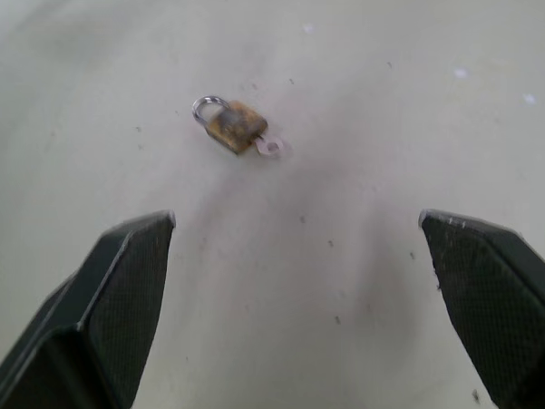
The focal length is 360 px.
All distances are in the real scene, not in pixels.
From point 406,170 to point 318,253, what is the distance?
0.05m

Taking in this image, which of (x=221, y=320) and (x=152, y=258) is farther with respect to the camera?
(x=221, y=320)

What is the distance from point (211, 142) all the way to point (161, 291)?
0.10 m

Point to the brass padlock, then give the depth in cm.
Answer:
[233,124], 17.3 cm

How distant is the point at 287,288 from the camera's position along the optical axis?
13.6 centimetres

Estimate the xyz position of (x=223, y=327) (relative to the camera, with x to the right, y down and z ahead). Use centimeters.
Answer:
(-1.7, 4.3, 12.5)

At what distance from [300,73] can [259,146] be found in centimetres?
5.1

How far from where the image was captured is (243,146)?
0.558 feet

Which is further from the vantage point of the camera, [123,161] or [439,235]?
[123,161]

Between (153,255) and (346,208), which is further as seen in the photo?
(346,208)

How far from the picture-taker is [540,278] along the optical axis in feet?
0.21

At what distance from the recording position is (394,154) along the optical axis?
0.16m

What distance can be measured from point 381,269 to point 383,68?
110 millimetres

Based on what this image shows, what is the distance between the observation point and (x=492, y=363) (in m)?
0.07

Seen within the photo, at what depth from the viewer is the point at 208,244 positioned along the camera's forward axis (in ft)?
0.49

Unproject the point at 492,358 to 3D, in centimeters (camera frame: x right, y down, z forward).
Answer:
(4.4, 3.1, 7.2)

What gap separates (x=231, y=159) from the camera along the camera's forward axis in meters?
0.17

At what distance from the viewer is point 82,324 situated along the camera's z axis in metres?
0.06
